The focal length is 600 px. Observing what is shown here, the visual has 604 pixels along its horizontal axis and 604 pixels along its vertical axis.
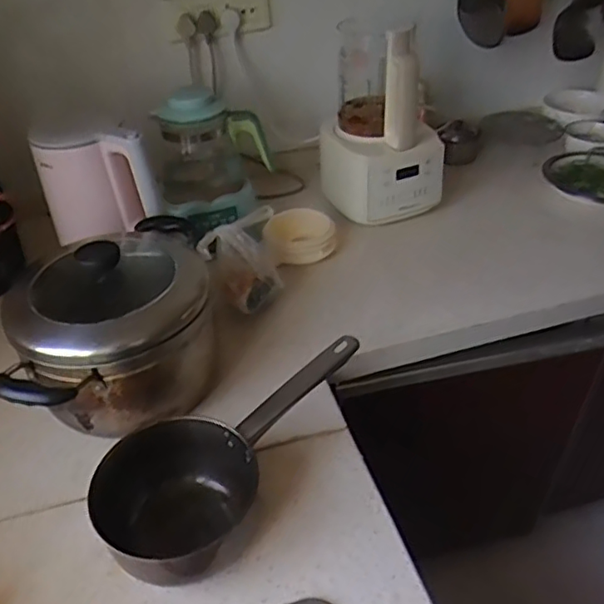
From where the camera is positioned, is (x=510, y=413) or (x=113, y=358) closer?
(x=113, y=358)

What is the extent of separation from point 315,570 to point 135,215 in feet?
1.806

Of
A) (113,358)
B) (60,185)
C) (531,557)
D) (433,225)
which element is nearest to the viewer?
(113,358)

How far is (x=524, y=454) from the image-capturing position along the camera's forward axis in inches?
49.59

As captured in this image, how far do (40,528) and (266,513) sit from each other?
9.60 inches

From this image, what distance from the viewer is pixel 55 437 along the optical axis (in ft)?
2.372

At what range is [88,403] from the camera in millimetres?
672

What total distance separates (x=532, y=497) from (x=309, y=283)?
0.766 m

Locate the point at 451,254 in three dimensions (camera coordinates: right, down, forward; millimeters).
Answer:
(256, -81, 1036)

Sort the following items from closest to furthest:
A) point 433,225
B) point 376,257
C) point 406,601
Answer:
point 406,601 < point 376,257 < point 433,225

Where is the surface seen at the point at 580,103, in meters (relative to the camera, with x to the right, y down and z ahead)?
(0.606, -0.432, 1.314)

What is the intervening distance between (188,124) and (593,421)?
3.168 ft

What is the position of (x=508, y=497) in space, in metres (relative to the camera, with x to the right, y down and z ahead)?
(0.447, 0.424, 1.307)

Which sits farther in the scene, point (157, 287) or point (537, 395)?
point (537, 395)

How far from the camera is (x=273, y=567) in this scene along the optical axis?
60.6 cm

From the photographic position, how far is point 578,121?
48.72 inches

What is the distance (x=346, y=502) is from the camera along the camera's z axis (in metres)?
0.661

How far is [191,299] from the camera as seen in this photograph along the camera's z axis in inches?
28.74

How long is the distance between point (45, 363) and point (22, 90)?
784 millimetres

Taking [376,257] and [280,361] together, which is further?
[376,257]

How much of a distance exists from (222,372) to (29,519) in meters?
0.289

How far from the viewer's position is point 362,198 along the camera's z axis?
1020mm

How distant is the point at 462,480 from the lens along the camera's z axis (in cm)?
129.8
